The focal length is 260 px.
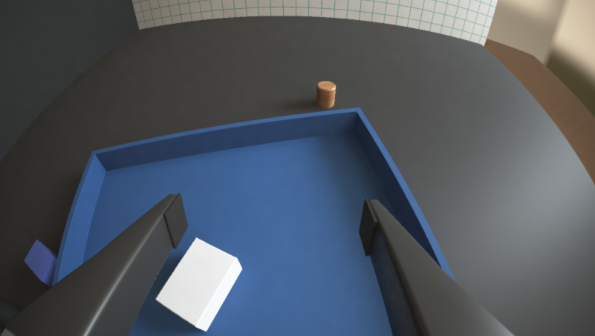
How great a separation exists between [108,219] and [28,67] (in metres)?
0.471

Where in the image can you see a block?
[200, 284]

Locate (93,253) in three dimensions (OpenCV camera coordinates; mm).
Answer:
(-196, 83, 193)

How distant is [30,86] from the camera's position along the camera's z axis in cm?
33.9

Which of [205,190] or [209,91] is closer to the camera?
[205,190]

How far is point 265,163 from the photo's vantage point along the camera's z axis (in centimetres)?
27.2

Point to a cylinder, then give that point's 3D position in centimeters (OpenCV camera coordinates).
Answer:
(325, 94), at (3.6, -9.3, 32.5)

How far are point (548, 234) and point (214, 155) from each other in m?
0.402

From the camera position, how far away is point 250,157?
0.278 metres

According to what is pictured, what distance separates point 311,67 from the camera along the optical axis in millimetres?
424

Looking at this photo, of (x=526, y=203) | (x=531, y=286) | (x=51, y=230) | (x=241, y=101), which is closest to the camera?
(x=531, y=286)

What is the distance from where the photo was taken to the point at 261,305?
17.6 centimetres

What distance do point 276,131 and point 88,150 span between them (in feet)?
0.908

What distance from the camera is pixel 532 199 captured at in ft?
0.775

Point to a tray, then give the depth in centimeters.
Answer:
(261, 219), 22.7 centimeters

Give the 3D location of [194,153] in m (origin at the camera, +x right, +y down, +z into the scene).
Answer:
(-0.114, -0.016, 0.279)

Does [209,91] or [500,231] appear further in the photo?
[209,91]

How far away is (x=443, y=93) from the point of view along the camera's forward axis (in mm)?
385

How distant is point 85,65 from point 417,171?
0.770 meters

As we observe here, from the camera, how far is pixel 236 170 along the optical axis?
26.6 cm
